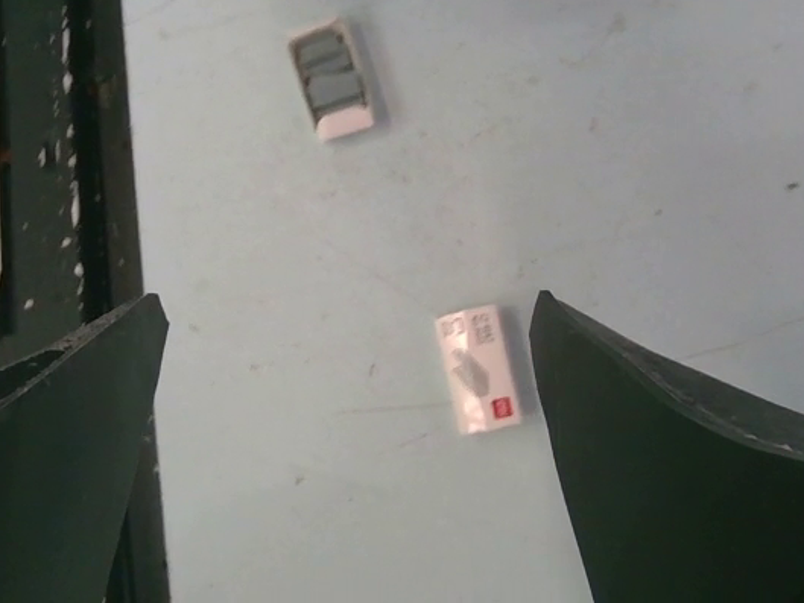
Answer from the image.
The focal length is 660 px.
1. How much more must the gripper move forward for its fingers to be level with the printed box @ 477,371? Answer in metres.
0.057 metres
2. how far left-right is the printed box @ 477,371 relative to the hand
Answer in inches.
2.3 inches right
